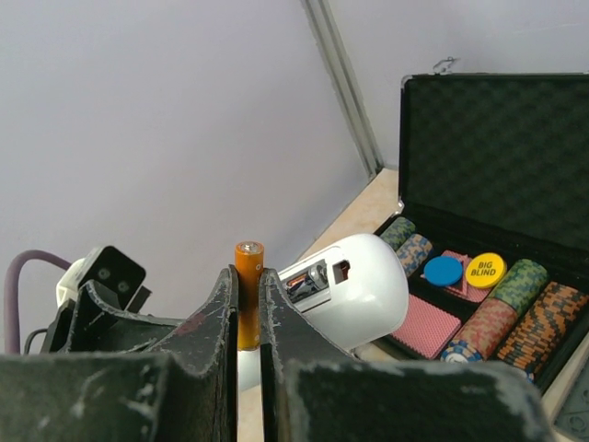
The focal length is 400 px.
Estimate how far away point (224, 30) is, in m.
0.600
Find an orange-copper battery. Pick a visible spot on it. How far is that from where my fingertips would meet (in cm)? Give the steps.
Where the fingertips would meet: pixel (252, 278), depth ≈ 14.9 cm
Orange-copper battery: pixel (248, 262), depth ≈ 13.7 cm
Forward = object depth − fingertip depth = 13.7 − 14.9 = -1.2 cm
Right of the fingertips ≈ -0.1 cm
Down from the fingertips ≈ -0.7 cm
Total distance = √(forward² + right² + down²) = √((-1.2)² + (-0.1)² + (-0.7)²) = 1.4 cm
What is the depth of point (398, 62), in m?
0.657
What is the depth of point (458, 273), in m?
0.533
